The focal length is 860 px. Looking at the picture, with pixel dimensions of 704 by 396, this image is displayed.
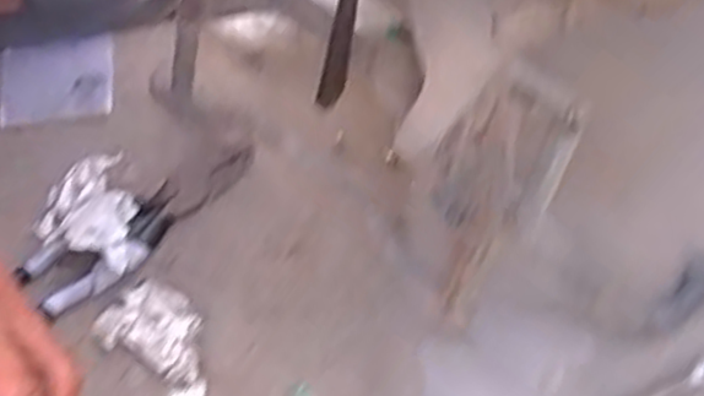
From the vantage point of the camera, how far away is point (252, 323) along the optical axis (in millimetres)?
566

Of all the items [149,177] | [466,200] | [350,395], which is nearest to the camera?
[466,200]

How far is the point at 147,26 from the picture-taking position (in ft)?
2.185

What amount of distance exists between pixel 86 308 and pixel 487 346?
25.5 centimetres

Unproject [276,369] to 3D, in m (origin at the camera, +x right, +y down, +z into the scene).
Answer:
(-0.048, 0.109, 0.547)

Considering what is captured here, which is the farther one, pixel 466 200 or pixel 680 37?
pixel 680 37

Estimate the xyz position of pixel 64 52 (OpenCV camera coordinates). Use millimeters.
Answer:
(-212, -107, 646)

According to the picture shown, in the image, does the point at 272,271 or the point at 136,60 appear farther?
the point at 136,60

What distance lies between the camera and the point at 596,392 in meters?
0.515

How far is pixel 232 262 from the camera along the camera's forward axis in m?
0.587

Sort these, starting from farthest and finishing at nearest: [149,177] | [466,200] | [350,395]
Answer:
1. [149,177]
2. [350,395]
3. [466,200]

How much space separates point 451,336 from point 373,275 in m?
0.068

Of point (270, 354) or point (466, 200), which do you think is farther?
point (270, 354)

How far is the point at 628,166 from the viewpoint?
24.91 inches

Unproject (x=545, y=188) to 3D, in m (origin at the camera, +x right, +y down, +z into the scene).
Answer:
(0.098, -0.005, 0.432)

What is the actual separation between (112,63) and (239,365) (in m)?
0.254

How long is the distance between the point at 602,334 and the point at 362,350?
15.1cm

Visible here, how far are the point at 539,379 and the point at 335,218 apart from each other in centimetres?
17.2

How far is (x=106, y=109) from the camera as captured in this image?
632 millimetres

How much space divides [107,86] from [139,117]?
0.109 ft

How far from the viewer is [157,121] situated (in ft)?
2.063

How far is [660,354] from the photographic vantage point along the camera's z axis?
1.720 feet

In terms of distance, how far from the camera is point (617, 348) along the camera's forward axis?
526 millimetres
